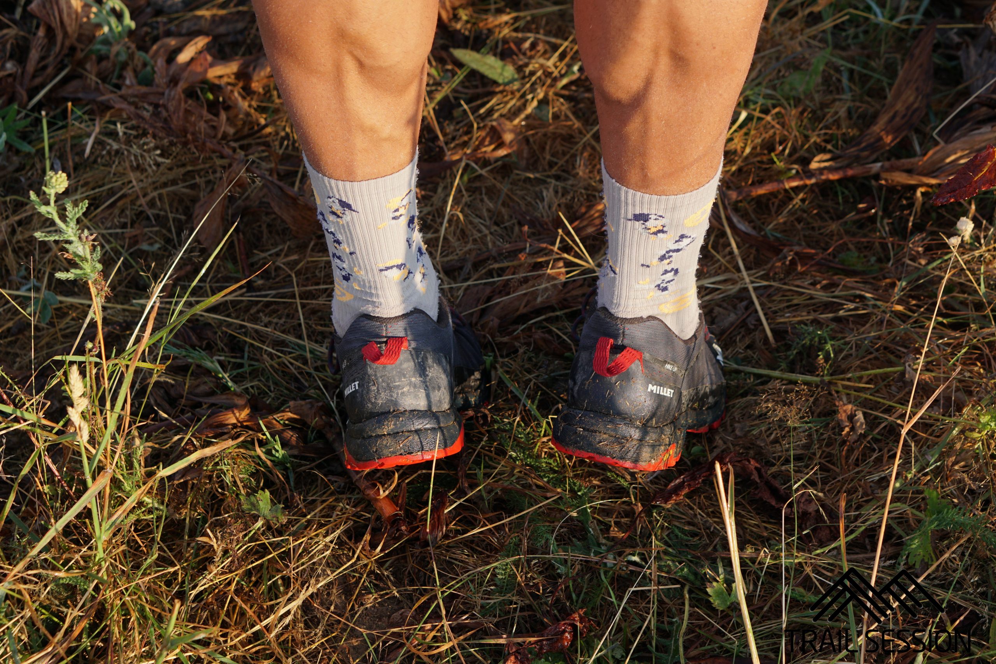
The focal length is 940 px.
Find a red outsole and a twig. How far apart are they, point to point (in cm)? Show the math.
Red outsole: pixel (625, 464), depth: about 60.1 cm
Twig: pixel (820, 178), depth: about 78.5 cm
Gap across the image: about 28.5 cm
Depth gap = 78.5 - 60.1 = 18.4 cm
Straight-line distance = sqrt(gap across the image^2 + depth gap^2) = sqrt(28.5^2 + 18.4^2) = 33.9 cm
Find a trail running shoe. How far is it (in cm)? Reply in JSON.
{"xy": [407, 387], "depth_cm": 61.3}
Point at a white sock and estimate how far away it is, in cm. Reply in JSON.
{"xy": [374, 246], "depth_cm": 58.3}
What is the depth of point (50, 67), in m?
0.866
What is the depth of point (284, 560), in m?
0.601
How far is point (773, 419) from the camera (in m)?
0.656
